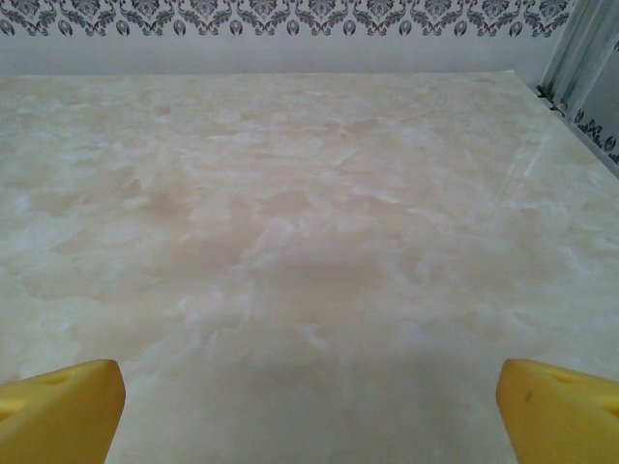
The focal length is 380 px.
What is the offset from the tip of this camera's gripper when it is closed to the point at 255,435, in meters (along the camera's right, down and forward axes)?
(-0.023, 0.049, 0.067)

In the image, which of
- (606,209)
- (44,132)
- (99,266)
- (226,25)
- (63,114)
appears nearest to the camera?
(99,266)

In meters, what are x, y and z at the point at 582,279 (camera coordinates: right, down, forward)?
(0.160, 0.026, 0.220)

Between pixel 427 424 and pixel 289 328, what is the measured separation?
3.06 inches

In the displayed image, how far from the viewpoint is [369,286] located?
21.6cm

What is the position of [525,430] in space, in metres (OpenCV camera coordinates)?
(0.048, 0.043, 0.084)

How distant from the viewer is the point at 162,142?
31.9cm

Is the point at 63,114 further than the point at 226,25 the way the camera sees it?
No

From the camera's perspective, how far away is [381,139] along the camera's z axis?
32.4cm

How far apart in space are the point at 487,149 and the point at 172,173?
256 millimetres

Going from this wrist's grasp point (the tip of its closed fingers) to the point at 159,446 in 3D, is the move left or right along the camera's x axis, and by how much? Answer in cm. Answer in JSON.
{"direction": "left", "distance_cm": 6.3}

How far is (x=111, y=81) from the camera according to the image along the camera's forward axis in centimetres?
40.1

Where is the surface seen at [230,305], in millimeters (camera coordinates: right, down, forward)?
(-43, 38, 206)

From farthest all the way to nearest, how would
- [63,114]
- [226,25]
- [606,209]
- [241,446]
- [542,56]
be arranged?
[542,56], [226,25], [63,114], [606,209], [241,446]

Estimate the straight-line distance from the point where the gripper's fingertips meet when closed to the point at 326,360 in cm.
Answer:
9.5

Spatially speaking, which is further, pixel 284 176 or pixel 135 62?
pixel 135 62

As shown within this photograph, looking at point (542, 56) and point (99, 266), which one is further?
point (542, 56)

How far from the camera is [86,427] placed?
0.260 ft

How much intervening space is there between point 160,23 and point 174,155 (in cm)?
18.8

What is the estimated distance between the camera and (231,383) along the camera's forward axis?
17.6 cm

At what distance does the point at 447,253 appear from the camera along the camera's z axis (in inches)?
9.21

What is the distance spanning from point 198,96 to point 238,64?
0.079m

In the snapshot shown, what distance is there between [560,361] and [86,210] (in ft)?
0.972

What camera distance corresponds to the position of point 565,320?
0.658 feet

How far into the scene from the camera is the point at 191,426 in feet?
0.532

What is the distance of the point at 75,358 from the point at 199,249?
3.36 inches

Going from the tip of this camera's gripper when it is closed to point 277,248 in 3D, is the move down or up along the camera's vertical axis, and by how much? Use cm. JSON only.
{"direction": "up", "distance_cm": 2.7}
